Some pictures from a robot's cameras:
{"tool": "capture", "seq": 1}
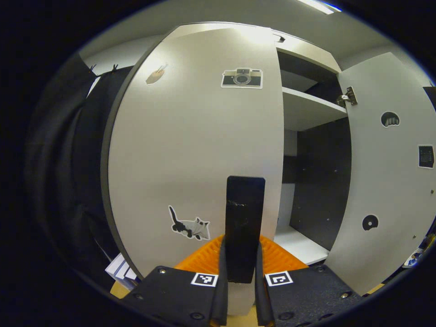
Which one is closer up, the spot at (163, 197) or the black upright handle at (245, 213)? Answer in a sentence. Weighing the spot at (163, 197) against the black upright handle at (245, 213) for camera distance, the nearer is the black upright handle at (245, 213).
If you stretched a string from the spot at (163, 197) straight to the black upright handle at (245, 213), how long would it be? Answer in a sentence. The vector from the spot at (163, 197) to the black upright handle at (245, 213) has a length of 11.6 cm.
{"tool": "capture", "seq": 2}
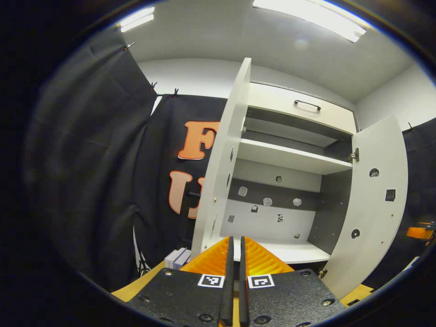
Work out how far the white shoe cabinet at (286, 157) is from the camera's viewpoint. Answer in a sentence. The distance from the camera to the white shoe cabinet at (286, 157) is 49.8 cm.
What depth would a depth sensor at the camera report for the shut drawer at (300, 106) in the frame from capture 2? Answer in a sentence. The shut drawer at (300, 106) in the frame from capture 2 appears at a camera distance of 46.6 cm.
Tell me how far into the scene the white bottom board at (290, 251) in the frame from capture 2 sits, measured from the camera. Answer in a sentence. From the lens, the white bottom board at (290, 251) in the frame from capture 2 is about 45.1 cm away.
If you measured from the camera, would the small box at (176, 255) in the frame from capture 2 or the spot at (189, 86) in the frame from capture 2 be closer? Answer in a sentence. Of the small box at (176, 255) in the frame from capture 2 and the spot at (189, 86) in the frame from capture 2, the one in front from the camera's view is the small box at (176, 255) in the frame from capture 2.
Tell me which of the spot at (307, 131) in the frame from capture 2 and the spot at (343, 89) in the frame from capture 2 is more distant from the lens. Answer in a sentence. Checking the spot at (307, 131) in the frame from capture 2 against the spot at (343, 89) in the frame from capture 2, the farther from the camera turns out to be the spot at (343, 89) in the frame from capture 2.
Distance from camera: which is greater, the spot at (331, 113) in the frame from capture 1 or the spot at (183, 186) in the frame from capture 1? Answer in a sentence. Comparing how far the spot at (331, 113) in the frame from capture 1 and the spot at (183, 186) in the frame from capture 1 are from the camera, the farther is the spot at (331, 113) in the frame from capture 1.
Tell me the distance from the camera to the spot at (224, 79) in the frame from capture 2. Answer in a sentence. The distance between the lens and the spot at (224, 79) in the frame from capture 2 is 155.3 cm.
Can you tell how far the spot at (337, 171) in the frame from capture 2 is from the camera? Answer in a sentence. The spot at (337, 171) in the frame from capture 2 has a depth from the camera of 49.8 cm.
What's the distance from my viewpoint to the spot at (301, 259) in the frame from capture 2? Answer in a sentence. The depth of the spot at (301, 259) in the frame from capture 2 is 36.4 cm.
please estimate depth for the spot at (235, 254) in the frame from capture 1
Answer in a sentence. The spot at (235, 254) in the frame from capture 1 is at a depth of 12.4 cm.
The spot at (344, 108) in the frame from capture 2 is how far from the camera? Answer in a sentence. The distance from the camera to the spot at (344, 108) in the frame from capture 2 comes out to 43.0 cm.
